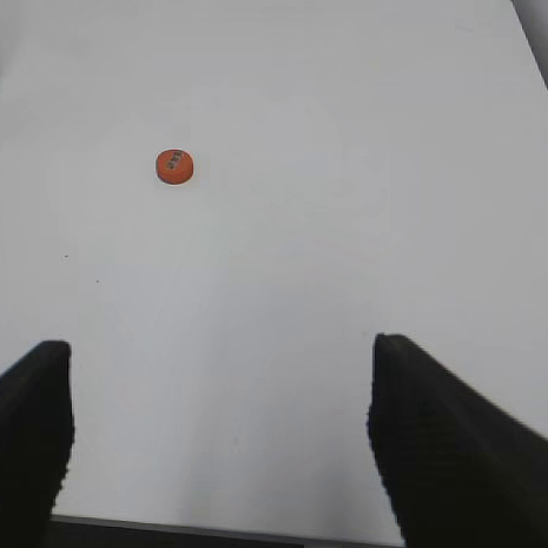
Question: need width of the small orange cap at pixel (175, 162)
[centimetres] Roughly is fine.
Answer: Approx. 3 centimetres.

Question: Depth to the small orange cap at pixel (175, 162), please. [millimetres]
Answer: Approx. 450 millimetres.

